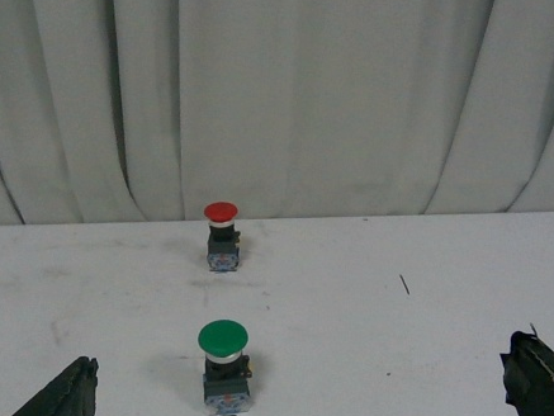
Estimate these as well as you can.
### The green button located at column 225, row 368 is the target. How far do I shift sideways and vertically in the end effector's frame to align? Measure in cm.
left 2.1 centimetres / down 20.2 centimetres

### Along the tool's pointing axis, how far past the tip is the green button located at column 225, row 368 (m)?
0.209 metres

